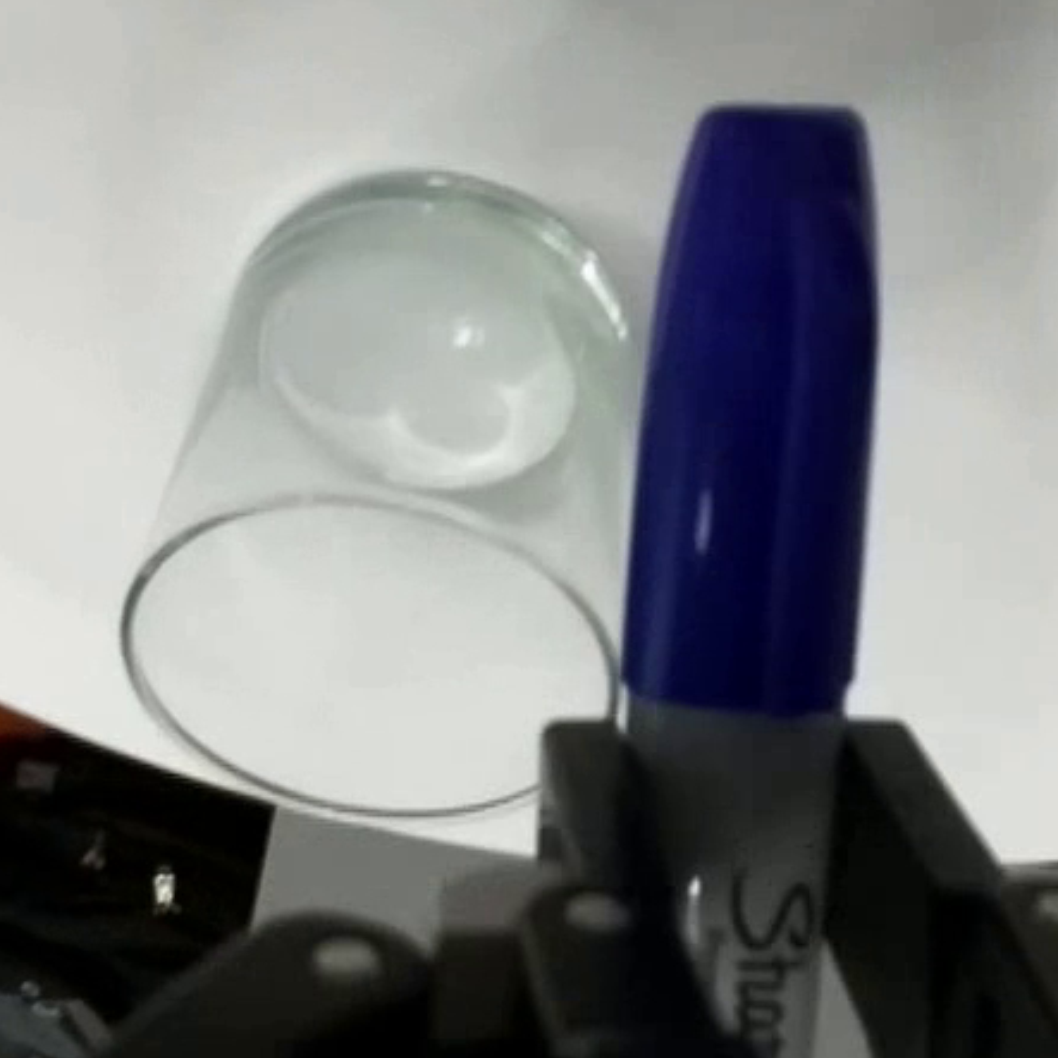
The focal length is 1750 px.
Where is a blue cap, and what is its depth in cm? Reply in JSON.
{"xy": [743, 581], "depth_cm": 13.9}
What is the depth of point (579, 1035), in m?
0.107
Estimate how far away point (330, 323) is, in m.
0.320
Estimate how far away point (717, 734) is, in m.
0.142
